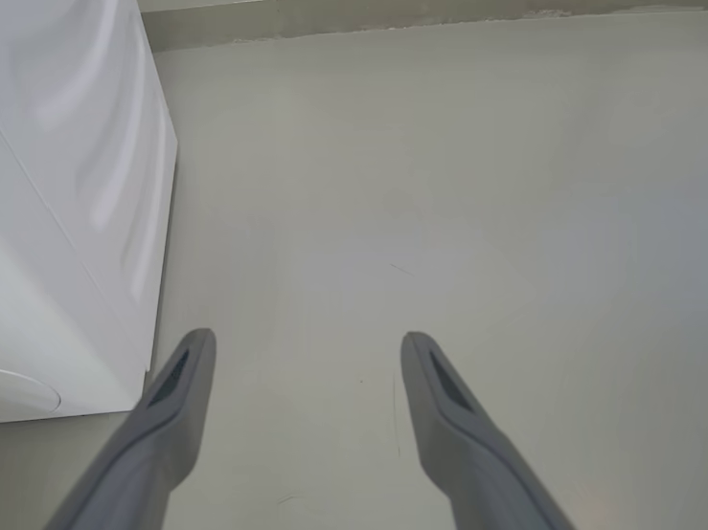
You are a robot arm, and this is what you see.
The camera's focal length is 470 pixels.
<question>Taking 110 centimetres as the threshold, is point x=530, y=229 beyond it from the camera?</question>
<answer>No</answer>
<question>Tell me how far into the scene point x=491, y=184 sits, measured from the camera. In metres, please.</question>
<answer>0.629 metres</answer>
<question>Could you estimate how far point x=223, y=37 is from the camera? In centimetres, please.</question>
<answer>86.4 centimetres</answer>
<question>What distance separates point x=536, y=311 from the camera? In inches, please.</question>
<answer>19.8 inches</answer>
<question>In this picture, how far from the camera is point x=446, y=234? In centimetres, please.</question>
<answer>56.8 centimetres</answer>
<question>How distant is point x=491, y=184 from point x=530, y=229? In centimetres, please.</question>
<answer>8.6 centimetres</answer>
